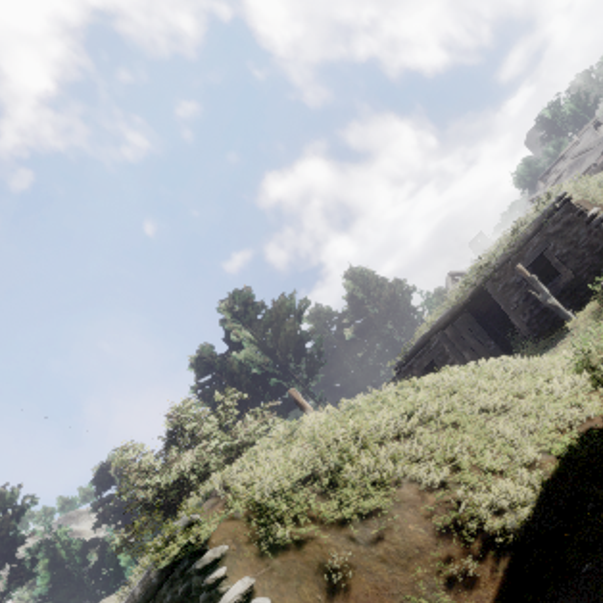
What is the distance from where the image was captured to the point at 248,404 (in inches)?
1511

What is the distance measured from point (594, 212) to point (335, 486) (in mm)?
12635

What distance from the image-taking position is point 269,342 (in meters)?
40.0

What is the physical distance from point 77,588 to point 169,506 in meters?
27.0

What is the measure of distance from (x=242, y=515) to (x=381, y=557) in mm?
1665

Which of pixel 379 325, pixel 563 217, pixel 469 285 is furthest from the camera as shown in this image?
pixel 379 325

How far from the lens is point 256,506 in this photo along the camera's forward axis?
702 centimetres

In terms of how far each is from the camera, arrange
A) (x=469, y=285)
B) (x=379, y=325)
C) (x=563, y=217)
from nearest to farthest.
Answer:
(x=563, y=217) < (x=469, y=285) < (x=379, y=325)

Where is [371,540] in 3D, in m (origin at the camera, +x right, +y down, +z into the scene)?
(0.82, 2.78, 6.68)

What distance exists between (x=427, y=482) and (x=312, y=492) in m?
1.47

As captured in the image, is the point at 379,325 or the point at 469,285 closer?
the point at 469,285

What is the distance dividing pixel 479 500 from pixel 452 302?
46.7 feet

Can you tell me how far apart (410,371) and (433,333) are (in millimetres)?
1907

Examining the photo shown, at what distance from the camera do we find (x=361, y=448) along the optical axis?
8043 millimetres

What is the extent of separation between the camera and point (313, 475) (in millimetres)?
7508

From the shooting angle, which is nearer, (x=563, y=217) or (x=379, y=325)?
(x=563, y=217)

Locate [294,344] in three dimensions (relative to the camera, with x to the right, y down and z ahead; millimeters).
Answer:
(-323, 3034, 39235)

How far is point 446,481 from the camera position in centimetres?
734

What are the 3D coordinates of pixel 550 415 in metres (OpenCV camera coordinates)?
(3.66, 1.70, 8.64)

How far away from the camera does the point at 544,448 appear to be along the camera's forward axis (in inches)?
313

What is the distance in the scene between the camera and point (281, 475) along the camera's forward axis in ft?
24.4

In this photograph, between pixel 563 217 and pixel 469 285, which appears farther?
pixel 469 285

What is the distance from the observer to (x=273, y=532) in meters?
6.57
